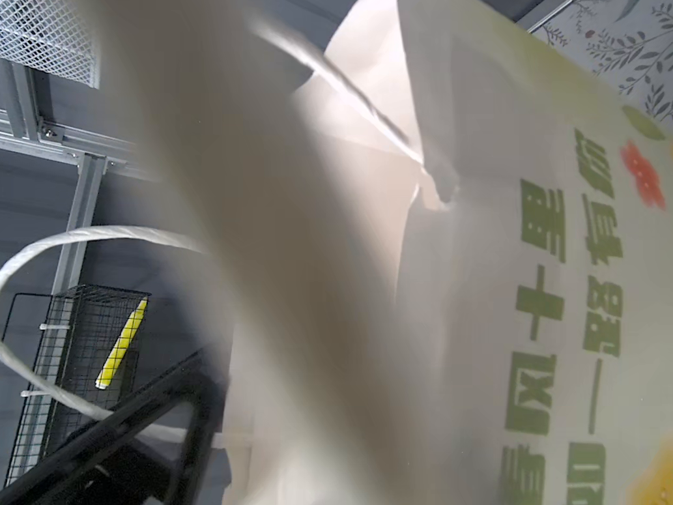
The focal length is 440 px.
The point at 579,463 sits 10.7 cm from the camera.
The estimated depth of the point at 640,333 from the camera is 12.5 cm.
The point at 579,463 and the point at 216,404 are 12.1 cm apart.
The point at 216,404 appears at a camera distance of 17.0 cm.
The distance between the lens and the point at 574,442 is 10.7 cm.
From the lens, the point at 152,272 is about 84.4 cm away.
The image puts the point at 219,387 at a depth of 17.2 cm.
